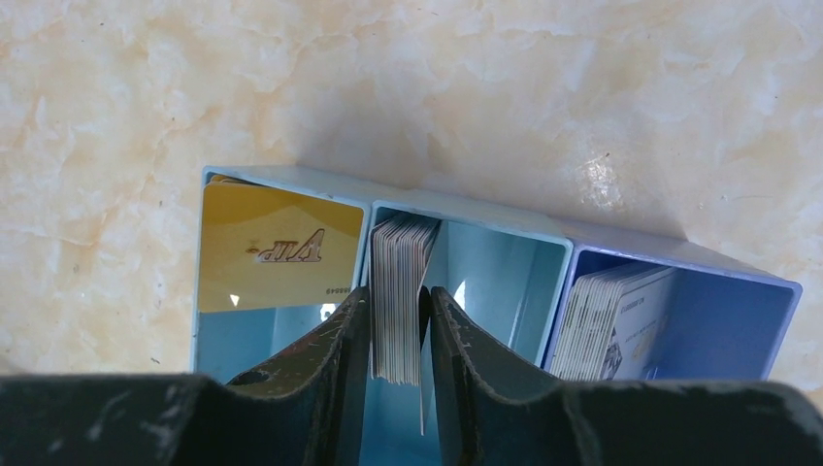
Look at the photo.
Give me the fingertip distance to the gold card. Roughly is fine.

6 cm.

